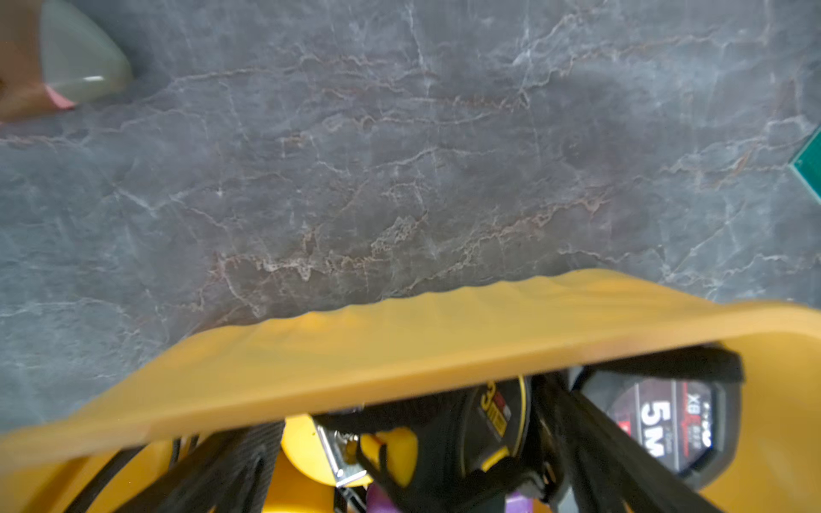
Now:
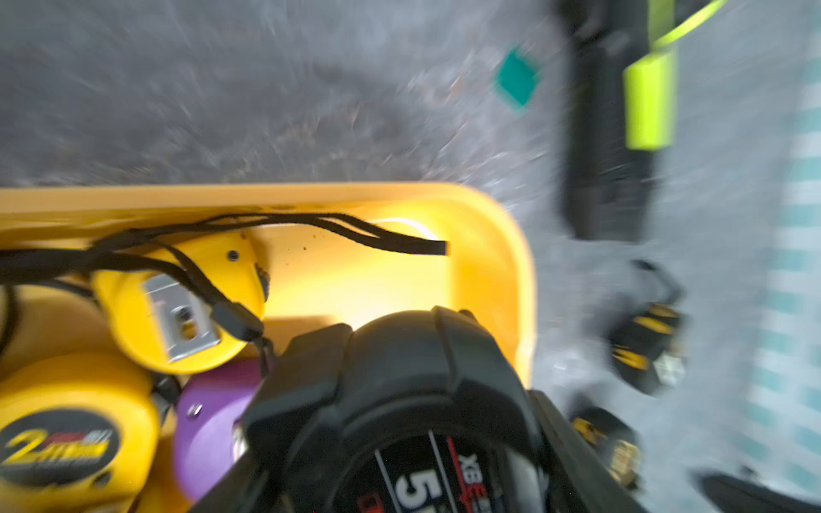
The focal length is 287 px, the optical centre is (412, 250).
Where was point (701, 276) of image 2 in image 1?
out of view
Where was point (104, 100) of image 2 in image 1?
[347, 187]
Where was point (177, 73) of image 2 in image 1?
[419, 157]
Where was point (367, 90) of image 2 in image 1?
[620, 175]
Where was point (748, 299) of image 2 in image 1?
out of view
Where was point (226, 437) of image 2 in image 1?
out of view
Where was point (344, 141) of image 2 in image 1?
[576, 234]
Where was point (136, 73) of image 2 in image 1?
[381, 158]
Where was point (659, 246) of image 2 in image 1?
out of view
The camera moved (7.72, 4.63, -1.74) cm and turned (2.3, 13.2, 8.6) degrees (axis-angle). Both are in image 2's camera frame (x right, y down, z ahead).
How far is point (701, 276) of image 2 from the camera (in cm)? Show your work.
In image 1: out of view, so can't triangulate
Estimated depth ≈ 30.5 cm
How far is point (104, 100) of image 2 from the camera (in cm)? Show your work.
In image 1: (347, 187)
Lens distortion: small, but non-square pixels can throw off triangulation
Estimated depth ≈ 12.1 cm
